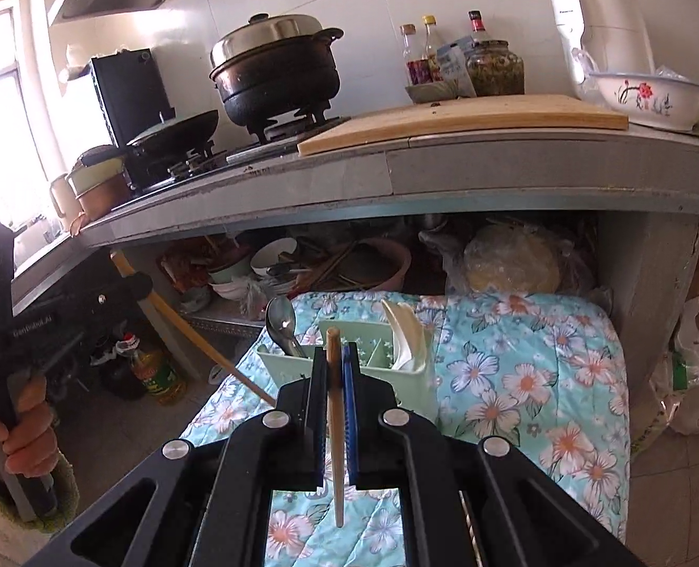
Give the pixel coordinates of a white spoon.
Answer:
[402, 332]

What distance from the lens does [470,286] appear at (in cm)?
64.2

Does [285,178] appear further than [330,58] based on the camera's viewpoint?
No

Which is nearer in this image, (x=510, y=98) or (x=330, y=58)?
(x=510, y=98)

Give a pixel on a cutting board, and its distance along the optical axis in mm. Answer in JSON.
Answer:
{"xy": [468, 119], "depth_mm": 326}

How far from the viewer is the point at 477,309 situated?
495mm

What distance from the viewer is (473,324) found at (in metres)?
0.474

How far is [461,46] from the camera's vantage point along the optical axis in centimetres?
57.4

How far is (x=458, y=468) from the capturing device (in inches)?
2.55

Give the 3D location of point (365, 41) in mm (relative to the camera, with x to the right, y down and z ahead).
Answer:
(54, -687, 736)

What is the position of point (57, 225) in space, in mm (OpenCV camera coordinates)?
(-1422, -281, 1086)

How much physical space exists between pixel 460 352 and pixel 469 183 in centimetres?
23.2

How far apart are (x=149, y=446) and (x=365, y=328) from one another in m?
1.186

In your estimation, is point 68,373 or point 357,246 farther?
point 68,373

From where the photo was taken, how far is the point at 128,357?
1048 mm

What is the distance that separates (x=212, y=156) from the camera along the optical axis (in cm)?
90.4

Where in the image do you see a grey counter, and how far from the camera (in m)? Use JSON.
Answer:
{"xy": [494, 167], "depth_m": 0.331}

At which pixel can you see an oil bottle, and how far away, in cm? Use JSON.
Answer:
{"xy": [152, 367], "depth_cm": 106.6}

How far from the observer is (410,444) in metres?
0.069

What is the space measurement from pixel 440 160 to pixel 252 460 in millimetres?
367

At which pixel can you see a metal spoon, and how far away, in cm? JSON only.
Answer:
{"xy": [282, 322], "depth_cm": 37.3}

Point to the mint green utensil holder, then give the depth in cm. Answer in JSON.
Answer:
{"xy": [410, 388], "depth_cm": 27.4}

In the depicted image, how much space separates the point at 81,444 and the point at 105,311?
1591mm
